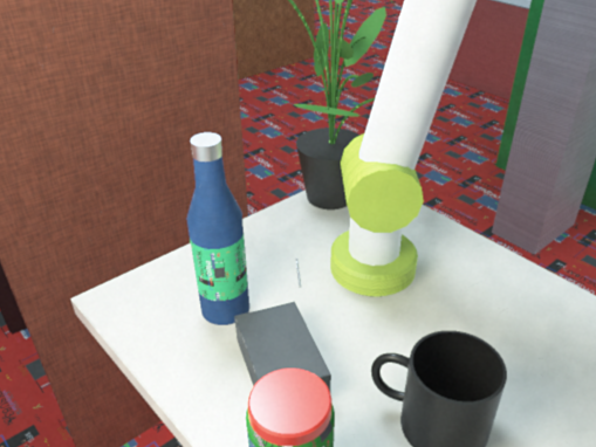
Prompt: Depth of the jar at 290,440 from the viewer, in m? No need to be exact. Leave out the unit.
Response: 0.44

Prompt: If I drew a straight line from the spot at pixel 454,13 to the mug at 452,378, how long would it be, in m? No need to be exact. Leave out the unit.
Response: 0.37

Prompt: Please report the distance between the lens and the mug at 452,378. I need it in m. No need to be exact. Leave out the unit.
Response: 0.59

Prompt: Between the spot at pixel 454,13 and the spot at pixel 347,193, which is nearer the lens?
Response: spot at pixel 454,13

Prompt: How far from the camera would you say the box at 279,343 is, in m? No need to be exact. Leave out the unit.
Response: 0.61

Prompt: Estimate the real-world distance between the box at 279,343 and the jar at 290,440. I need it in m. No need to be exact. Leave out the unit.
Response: 0.18

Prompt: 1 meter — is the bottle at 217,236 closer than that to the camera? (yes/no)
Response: Yes

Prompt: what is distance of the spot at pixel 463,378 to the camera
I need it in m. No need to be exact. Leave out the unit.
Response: 0.58

